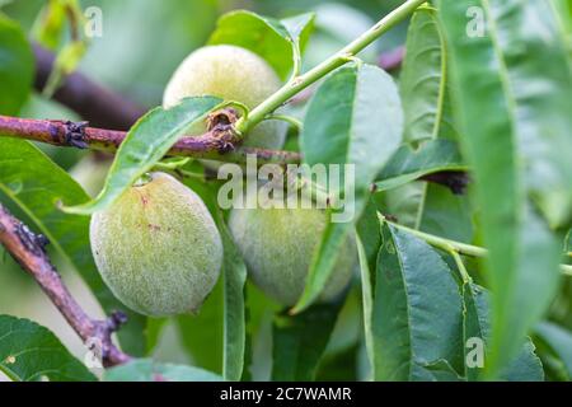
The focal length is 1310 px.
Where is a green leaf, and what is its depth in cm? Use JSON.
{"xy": [348, 140], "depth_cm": 35.7}
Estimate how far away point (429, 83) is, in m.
0.502
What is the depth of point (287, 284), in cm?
46.5
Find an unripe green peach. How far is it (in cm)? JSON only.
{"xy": [158, 247], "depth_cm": 42.2}
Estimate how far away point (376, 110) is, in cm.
36.5
